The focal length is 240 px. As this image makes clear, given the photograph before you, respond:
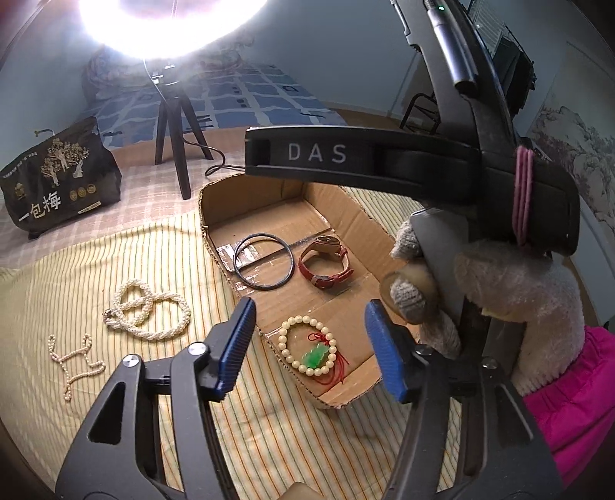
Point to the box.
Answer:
(369,215)

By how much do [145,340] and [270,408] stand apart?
0.144 m

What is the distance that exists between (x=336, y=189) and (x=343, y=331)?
17.8cm

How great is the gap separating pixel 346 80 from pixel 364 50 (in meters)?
0.304

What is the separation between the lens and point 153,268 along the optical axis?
9.42 inches

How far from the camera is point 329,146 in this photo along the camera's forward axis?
0.225 ft

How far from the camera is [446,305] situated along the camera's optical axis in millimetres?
100

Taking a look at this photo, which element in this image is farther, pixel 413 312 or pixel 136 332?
pixel 136 332

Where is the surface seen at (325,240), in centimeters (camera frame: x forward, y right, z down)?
(28.3, 2.0, -0.3)

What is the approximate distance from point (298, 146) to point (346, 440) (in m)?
0.248

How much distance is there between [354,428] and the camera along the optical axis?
0.180 metres

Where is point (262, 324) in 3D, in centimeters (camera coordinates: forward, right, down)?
(23.1, -4.7, 8.3)

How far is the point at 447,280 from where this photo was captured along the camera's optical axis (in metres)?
0.096

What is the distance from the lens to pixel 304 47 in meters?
1.209

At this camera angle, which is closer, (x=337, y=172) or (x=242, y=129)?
(x=337, y=172)

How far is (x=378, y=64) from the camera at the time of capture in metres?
1.439

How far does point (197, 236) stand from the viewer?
28.0cm

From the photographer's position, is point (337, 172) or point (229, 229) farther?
point (229, 229)

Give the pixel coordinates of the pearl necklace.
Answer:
(148, 311)
